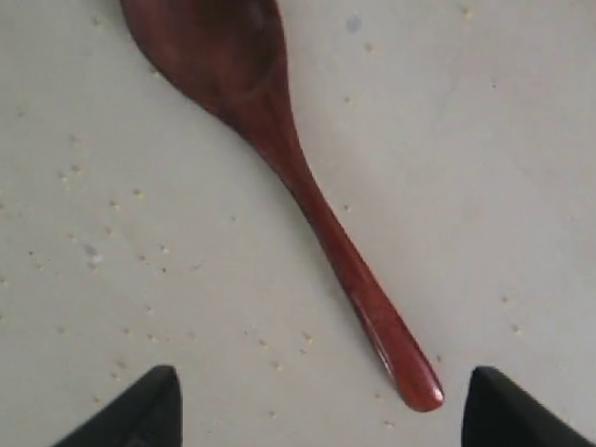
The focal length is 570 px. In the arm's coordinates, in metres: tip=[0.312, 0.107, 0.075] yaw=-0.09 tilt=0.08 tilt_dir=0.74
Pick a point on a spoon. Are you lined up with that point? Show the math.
Spoon: pixel (219, 49)
Where the gripper would land: (312, 277)
Offset right in the image ~ -0.030 m
Offset up in the image ~ 0.073 m
Image right, in the arm's axes = (cos(yaw), sin(yaw)) = (cos(-0.09), sin(-0.09)) = (0.996, -0.090)
Image up, in the arm's axes = (-sin(yaw), cos(yaw)) = (0.090, 0.996)
Move = offset right * image right + offset up * image up = -0.030 * (0.996, -0.090) + 0.073 * (0.090, 0.996) = (-0.023, 0.075) m
Goal = tip + move = (0.312, 0.107) + (-0.023, 0.075) = (0.289, 0.182) m
Length of the move = sqrt((-0.023)**2 + 0.075**2) = 0.078 m
Lined up (within 0.02 m)? 0.078 >= 0.02, so no
